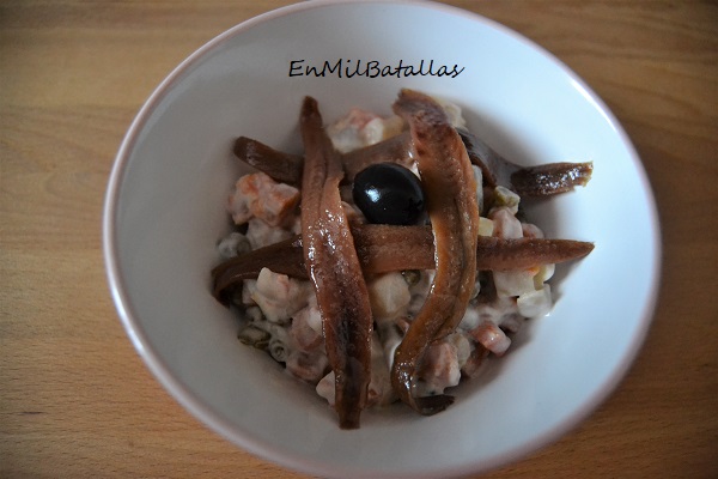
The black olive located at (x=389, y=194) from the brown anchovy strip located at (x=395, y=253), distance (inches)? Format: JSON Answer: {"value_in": 0.6}
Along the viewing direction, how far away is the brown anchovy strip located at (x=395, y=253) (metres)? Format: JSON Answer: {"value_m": 0.214}
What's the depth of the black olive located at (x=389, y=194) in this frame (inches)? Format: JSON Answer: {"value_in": 8.5}
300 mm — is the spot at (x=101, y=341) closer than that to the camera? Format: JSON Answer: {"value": true}
